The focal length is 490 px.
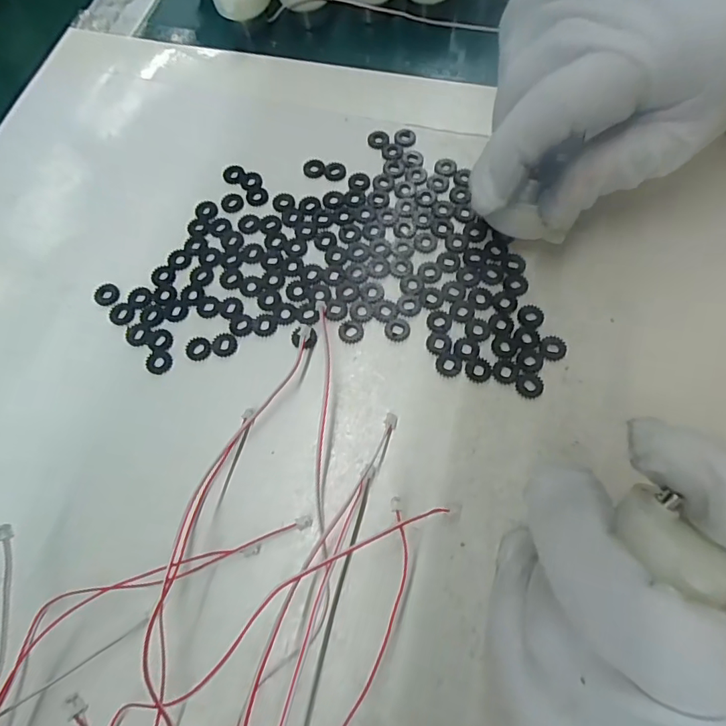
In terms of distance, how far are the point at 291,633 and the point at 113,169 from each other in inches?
9.18

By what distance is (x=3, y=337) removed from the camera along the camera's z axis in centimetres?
21.3

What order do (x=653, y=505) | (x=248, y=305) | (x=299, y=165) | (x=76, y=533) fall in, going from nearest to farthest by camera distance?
(x=653, y=505) → (x=76, y=533) → (x=248, y=305) → (x=299, y=165)

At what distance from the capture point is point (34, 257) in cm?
23.1

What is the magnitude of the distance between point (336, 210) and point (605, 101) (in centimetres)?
11.7

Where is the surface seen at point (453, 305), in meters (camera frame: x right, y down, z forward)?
(0.040, -0.025, 0.212)

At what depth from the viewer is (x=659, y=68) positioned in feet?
0.530

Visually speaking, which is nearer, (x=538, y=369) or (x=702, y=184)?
(x=538, y=369)

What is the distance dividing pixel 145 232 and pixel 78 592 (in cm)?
15.7

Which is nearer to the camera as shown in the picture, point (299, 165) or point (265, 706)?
point (265, 706)

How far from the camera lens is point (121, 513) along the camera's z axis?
7.31 inches

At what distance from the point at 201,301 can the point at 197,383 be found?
0.039m

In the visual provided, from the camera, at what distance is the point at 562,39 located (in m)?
0.174

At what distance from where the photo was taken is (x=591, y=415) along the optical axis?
19.1cm

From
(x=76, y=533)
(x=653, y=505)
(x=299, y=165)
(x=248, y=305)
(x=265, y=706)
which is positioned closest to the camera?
(x=653, y=505)

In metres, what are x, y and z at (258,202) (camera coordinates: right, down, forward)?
(-0.051, -0.078, 0.238)

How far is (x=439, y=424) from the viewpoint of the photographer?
0.193 metres

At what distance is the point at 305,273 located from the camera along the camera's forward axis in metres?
0.221

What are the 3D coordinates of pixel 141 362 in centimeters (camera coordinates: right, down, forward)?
(-9.4, 0.0, 20.8)

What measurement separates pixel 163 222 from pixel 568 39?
0.187 metres

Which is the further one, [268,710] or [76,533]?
[76,533]

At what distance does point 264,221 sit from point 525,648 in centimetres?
19.9

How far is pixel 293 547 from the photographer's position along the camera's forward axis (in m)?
0.178
